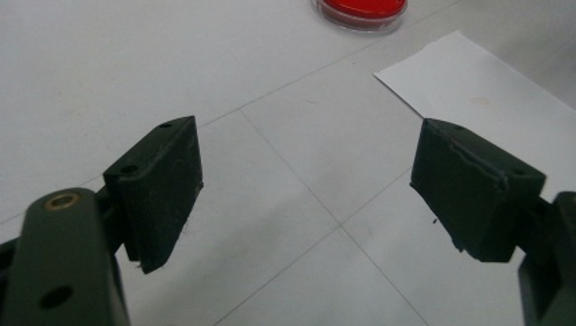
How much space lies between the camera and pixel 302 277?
0.435 ft

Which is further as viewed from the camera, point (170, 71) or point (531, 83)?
point (531, 83)

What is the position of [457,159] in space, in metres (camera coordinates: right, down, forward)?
(0.038, -0.001, 0.067)

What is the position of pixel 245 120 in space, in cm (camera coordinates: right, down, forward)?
(-2.6, -2.6, 17.7)

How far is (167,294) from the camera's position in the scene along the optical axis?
0.123 m

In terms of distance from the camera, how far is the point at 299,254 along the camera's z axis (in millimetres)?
138

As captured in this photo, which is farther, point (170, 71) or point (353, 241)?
point (170, 71)

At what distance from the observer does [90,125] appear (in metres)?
0.163

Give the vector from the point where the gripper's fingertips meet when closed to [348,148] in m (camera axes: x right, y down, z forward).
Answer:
(0.031, -0.004, 0.066)

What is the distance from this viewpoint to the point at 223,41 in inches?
8.40

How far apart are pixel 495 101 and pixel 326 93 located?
0.404ft

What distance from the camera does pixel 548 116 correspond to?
0.679ft

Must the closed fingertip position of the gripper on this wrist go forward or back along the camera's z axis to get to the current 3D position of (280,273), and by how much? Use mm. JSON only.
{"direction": "forward", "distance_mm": 25}

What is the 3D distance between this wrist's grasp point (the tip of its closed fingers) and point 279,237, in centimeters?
5.3

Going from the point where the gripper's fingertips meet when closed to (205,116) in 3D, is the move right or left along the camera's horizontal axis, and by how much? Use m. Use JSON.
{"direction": "left", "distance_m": 0.054}

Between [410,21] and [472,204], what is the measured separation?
24.2 cm

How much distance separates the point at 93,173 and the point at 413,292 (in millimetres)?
166

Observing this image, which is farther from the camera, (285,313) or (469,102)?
(469,102)

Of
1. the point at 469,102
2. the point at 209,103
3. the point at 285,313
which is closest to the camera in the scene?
the point at 285,313

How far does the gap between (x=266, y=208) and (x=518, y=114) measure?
0.189 metres

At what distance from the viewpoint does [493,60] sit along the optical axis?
23.5 centimetres

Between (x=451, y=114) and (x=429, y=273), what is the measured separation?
112 millimetres

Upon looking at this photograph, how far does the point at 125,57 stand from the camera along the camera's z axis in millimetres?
194

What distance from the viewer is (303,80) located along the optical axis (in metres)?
0.200

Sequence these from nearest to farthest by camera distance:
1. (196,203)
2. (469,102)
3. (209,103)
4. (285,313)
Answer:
(285,313) → (196,203) → (209,103) → (469,102)

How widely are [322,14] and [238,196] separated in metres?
0.176

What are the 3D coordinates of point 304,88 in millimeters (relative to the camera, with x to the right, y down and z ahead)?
(11, -49, 196)
